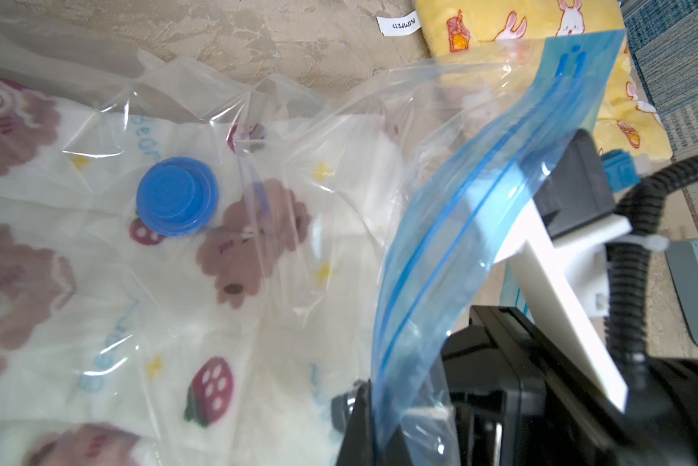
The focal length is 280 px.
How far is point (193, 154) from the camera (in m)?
0.222
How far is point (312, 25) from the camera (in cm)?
29.2
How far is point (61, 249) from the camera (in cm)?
17.5
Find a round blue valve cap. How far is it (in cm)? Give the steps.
Pixel: (178, 187)
Edge pixels: (177, 157), (177, 235)
Size in the image = 235 − 157 = 78 px
Actual size ≈ 5.5 cm
Distance from the camera = focal length × actual size ÷ size in the image = 280 × 5.5 ÷ 78 = 19.7 cm
